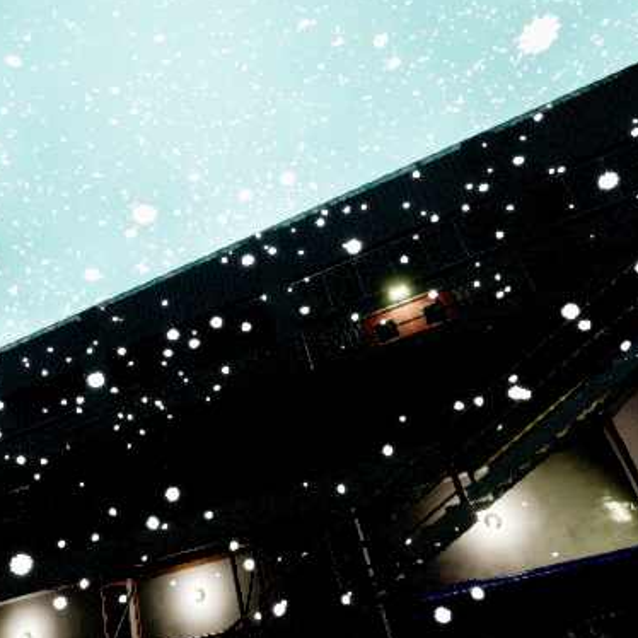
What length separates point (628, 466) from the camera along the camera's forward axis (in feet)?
48.5

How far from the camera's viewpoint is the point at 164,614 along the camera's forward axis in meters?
16.5

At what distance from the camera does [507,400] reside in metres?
16.3

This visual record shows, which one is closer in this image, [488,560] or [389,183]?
[488,560]

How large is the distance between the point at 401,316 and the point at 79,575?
43.8ft

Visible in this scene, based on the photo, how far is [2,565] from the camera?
61.6 ft

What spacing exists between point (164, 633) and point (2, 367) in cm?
1338

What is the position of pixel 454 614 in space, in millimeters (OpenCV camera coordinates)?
(1786, 4015, 7492)

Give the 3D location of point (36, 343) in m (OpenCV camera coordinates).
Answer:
(-12.28, 1.07, 22.23)

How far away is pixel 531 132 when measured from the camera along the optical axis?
19296mm

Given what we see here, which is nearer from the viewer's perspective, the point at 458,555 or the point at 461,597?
the point at 461,597

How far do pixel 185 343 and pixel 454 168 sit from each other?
37.3ft

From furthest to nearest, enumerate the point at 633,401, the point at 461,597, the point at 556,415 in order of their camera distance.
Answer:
1. the point at 633,401
2. the point at 556,415
3. the point at 461,597

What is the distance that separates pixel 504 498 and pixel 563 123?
12.1 meters

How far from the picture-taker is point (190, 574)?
16.8m

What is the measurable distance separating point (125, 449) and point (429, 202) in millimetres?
12821

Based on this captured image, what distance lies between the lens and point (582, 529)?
1466cm

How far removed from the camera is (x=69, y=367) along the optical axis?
837 inches

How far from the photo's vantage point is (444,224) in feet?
62.3

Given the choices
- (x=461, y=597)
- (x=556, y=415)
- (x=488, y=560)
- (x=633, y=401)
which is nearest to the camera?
(x=461, y=597)

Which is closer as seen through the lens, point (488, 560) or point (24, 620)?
point (488, 560)

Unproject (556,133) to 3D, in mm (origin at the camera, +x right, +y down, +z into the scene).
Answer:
(7447, -5884, 19015)

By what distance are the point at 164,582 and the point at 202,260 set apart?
38.3 ft
